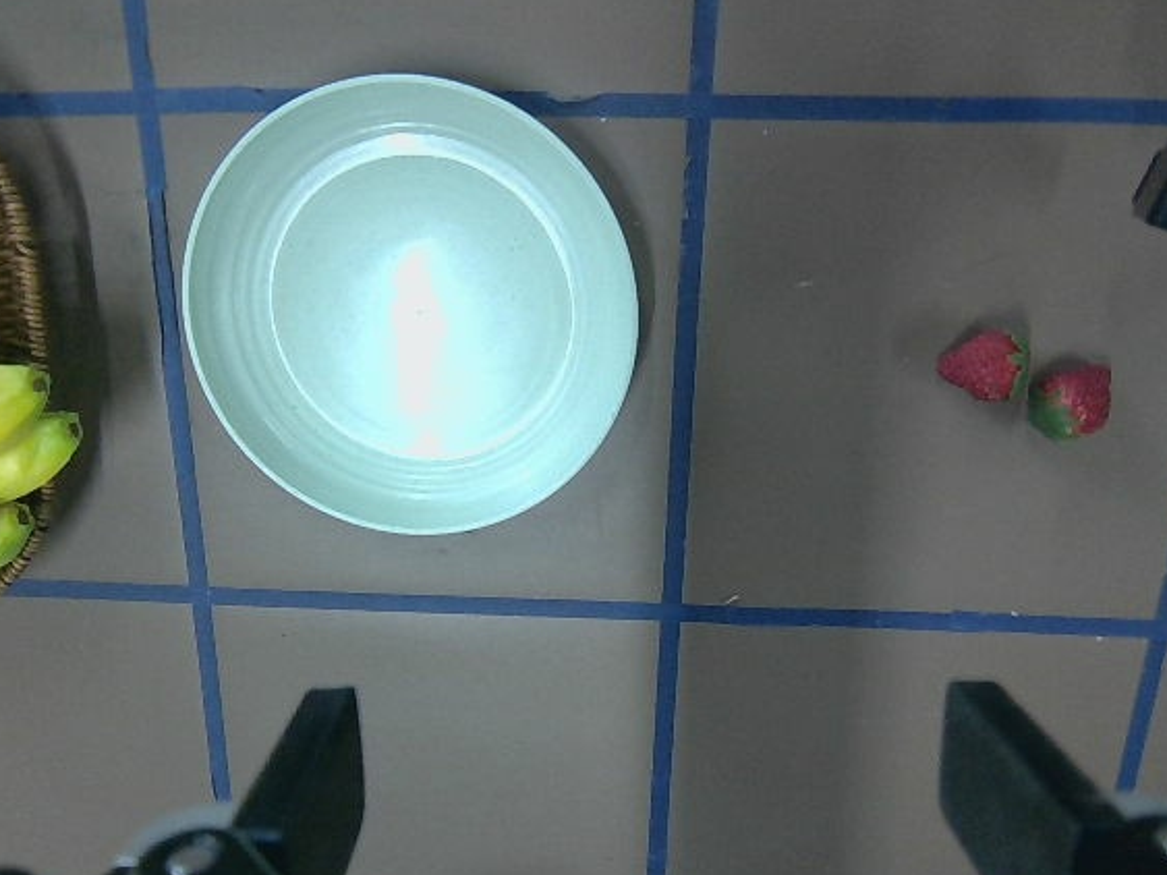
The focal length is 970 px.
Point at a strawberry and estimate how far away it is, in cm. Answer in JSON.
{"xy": [989, 365], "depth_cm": 40.8}
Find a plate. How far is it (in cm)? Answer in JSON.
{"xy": [409, 293], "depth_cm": 43.1}
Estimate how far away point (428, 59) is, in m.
0.405
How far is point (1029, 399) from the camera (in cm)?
42.6
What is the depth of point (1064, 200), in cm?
41.1
